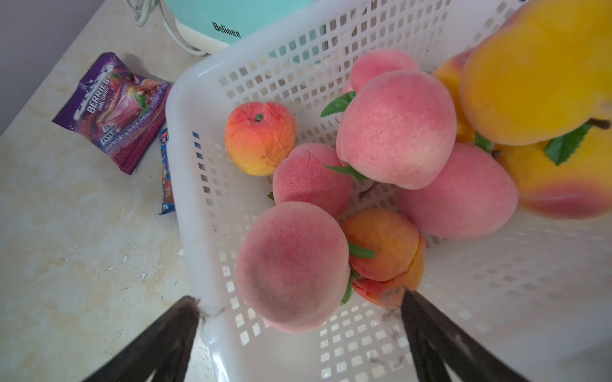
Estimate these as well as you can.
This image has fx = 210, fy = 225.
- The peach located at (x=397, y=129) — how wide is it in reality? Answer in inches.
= 3
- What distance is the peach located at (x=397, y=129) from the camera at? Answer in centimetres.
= 13
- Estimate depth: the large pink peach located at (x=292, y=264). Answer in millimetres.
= 121
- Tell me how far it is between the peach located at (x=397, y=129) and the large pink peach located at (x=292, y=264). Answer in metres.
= 0.10
